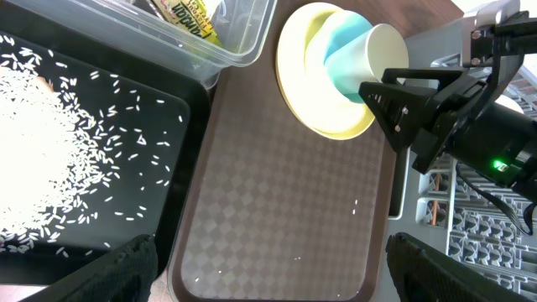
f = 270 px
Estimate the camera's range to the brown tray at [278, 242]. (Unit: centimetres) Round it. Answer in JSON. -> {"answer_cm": 33}
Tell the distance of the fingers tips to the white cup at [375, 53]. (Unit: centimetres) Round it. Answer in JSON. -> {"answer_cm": 28}
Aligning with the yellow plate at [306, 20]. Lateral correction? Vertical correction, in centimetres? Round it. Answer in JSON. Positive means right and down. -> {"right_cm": 5, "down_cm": -7}
